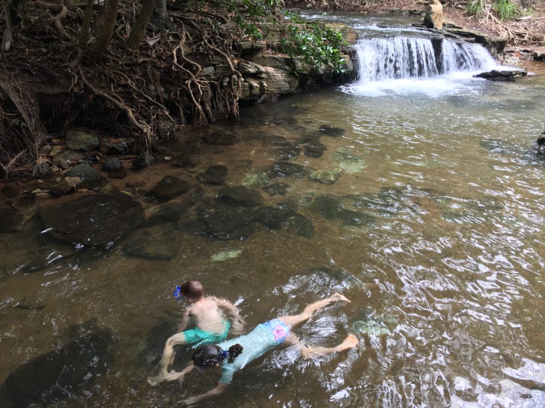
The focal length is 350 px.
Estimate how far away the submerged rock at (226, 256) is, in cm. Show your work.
Opposite edges: (210, 258), (241, 251)
True span ≈ 31.4 cm
Span in the image = sqrt((241 - 210)^2 + (258 - 251)^2) = 32 px
Depth = focal length * true span / span in the image = 350 * 31.4 / 32 = 343.4 cm
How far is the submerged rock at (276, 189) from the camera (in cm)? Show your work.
Opposite edges: (263, 189), (289, 187)
True span ≈ 33.8 cm
Span in the image = sqrt((289 - 263)^2 + (189 - 187)^2) = 26 px
Depth = focal length * true span / span in the image = 350 * 33.8 / 26 = 455.0 cm
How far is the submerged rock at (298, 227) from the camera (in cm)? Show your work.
Opposite edges: (288, 217), (313, 234)
True span ≈ 33.1 cm
Span in the image = sqrt((313 - 288)^2 + (234 - 217)^2) = 30 px
Depth = focal length * true span / span in the image = 350 * 33.1 / 30 = 386.2 cm
